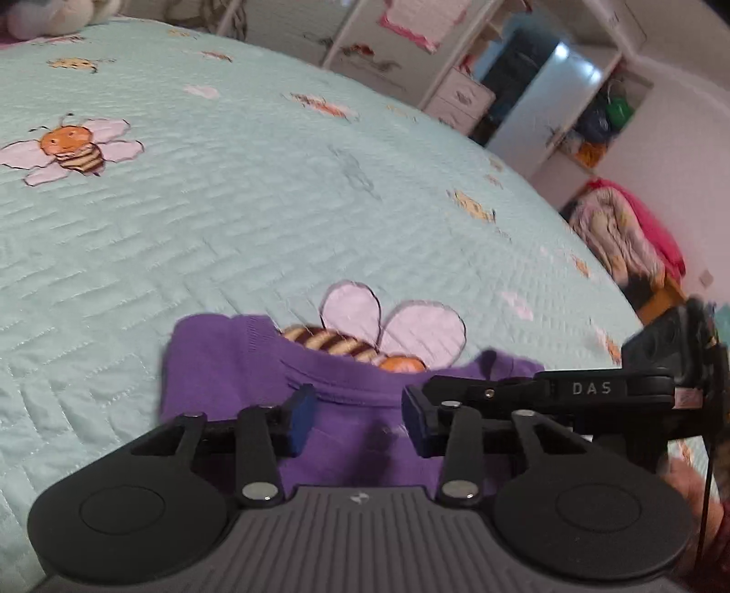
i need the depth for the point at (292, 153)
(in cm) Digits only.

34.4

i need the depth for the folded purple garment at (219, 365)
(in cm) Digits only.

13.5

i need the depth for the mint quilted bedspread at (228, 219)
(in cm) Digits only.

22.0

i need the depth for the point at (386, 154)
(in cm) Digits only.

50.3

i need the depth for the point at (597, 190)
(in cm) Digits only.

144.7

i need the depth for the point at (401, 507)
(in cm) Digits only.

5.8

